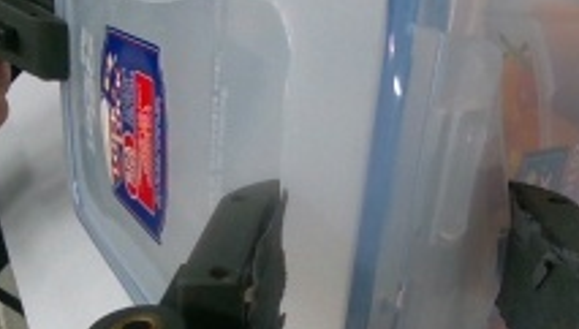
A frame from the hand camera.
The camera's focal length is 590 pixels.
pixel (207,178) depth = 14.9 cm
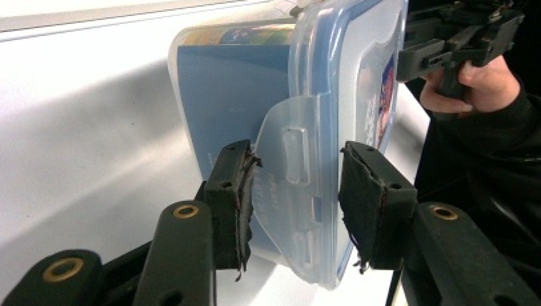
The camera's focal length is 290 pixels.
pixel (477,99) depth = 28.3 cm
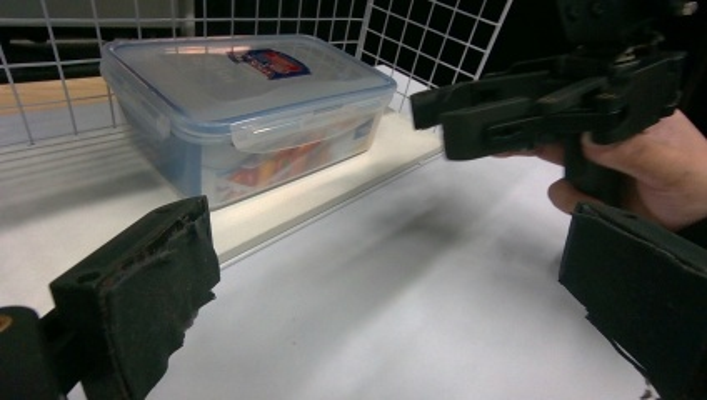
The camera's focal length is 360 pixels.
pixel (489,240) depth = 30.9 cm
